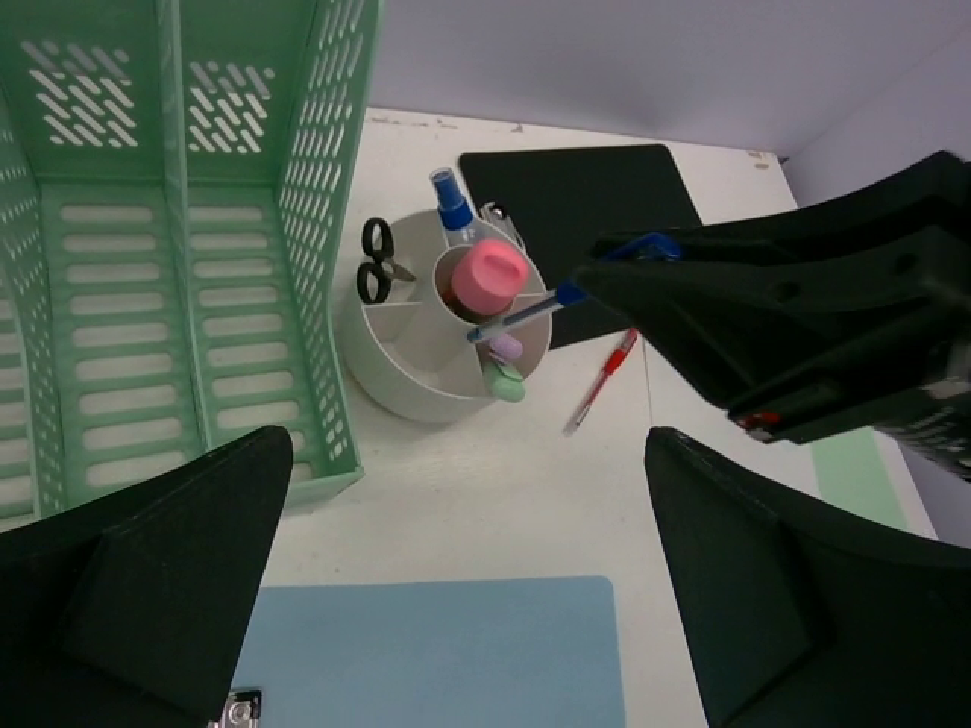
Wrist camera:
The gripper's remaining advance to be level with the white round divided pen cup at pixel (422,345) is 20 cm.
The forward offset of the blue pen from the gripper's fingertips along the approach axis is 9 cm.
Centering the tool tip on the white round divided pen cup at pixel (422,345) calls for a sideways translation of 4 cm left.
